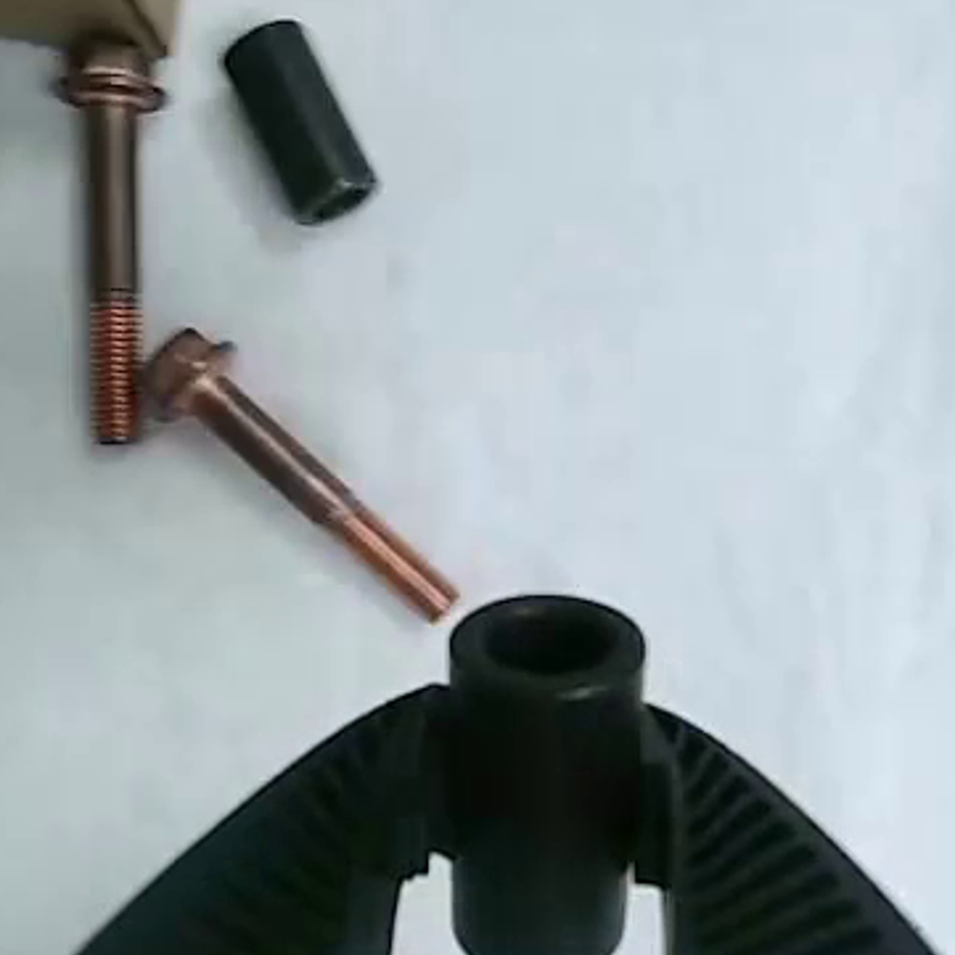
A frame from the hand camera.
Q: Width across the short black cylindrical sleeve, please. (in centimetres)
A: about 1.8 centimetres
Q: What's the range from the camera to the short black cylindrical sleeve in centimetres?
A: about 22.3 centimetres
